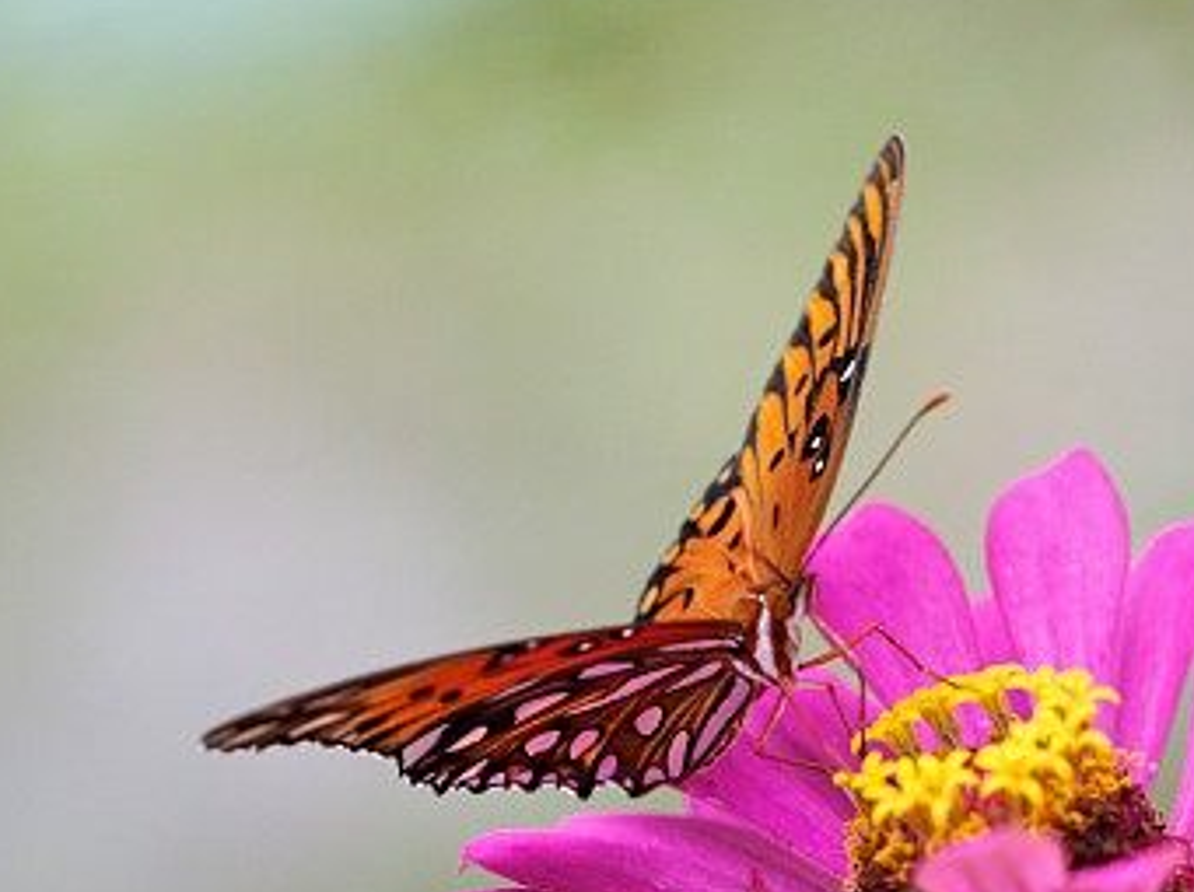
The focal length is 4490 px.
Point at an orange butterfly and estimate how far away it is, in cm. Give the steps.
Pixel: (681, 617)
Opposite edges: (428, 785), (898, 218)
Span in pixels = √((898 - 428)² + (785 - 218)²) = 736 px
Actual span ≈ 4.7 cm
Distance from the camera = focal length × actual span / span in pixels = 4490 × 4.7 / 736 = 28.7 cm
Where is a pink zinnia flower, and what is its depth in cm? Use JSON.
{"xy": [982, 830], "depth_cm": 29.2}
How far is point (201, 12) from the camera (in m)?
0.409
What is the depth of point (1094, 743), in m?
0.295
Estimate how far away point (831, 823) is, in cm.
30.4
